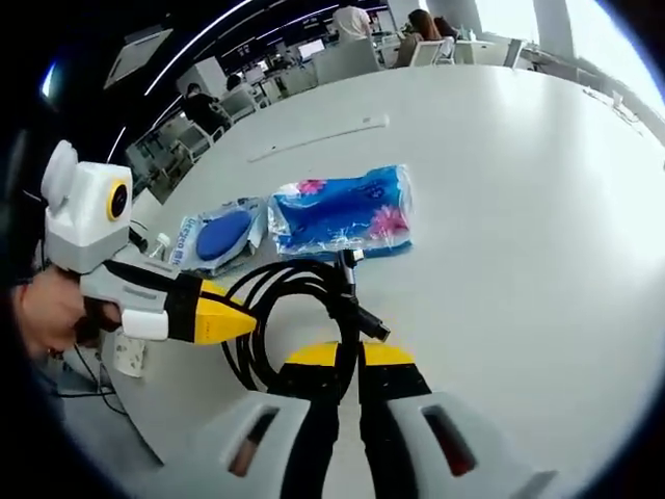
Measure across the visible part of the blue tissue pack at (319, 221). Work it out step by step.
Real size: about 13.8 cm
Opposite edges: (269, 230), (412, 206)
Size in pixels = sqrt((412 - 269)^2 + (230 - 206)^2) = 145 px
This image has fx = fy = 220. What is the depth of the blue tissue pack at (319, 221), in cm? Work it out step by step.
Depth = focal length * real size / size in pixels = 220 * 13.8 / 145 = 20.9 cm
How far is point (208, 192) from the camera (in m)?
0.411
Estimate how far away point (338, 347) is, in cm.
9.6
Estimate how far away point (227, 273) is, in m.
0.229
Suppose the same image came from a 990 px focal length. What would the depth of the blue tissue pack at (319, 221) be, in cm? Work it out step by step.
Depth = focal length * real size / size in pixels = 990 * 13.8 / 145 = 94.2 cm
